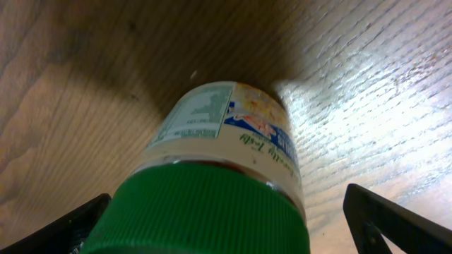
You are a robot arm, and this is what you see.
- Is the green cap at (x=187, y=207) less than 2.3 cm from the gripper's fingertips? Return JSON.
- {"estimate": false}
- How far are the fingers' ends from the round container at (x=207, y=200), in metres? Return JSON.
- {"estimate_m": 0.04}
